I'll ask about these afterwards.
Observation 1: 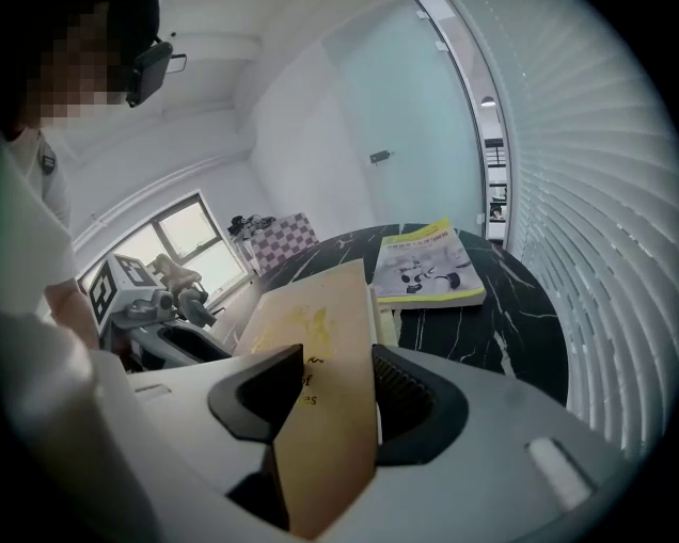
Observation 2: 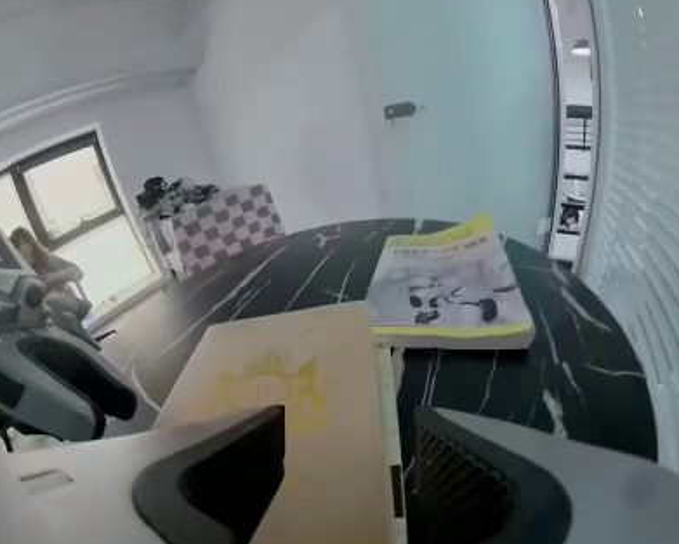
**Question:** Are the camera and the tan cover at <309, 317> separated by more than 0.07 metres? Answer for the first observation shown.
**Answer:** Yes.

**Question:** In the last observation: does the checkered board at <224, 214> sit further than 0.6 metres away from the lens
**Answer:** Yes.

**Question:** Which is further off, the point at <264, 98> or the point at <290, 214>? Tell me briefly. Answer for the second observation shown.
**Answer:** It's the point at <290, 214>.

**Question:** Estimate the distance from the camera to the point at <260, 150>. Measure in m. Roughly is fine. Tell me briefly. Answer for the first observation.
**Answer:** Looks like 2.1 metres.

